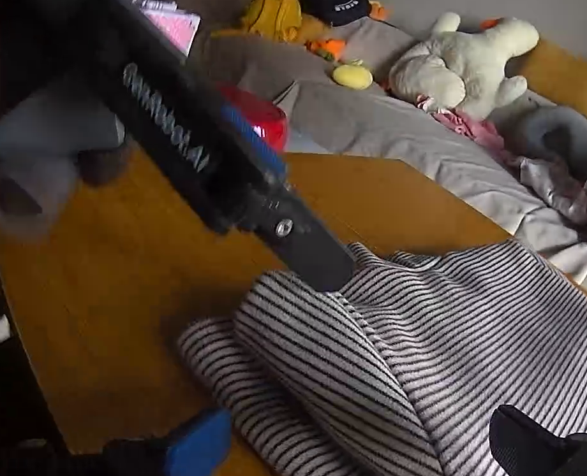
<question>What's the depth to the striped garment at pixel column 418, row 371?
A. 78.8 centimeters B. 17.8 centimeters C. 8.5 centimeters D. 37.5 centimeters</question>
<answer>B. 17.8 centimeters</answer>
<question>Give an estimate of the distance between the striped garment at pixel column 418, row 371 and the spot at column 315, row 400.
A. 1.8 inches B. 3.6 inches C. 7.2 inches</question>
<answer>A. 1.8 inches</answer>
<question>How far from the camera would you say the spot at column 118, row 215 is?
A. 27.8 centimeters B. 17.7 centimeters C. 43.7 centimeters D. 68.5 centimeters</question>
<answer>A. 27.8 centimeters</answer>
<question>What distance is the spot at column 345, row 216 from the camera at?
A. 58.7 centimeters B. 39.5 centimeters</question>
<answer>B. 39.5 centimeters</answer>
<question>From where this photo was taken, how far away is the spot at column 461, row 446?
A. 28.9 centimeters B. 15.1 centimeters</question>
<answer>B. 15.1 centimeters</answer>
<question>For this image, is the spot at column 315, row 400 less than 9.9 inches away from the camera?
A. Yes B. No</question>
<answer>A. Yes</answer>
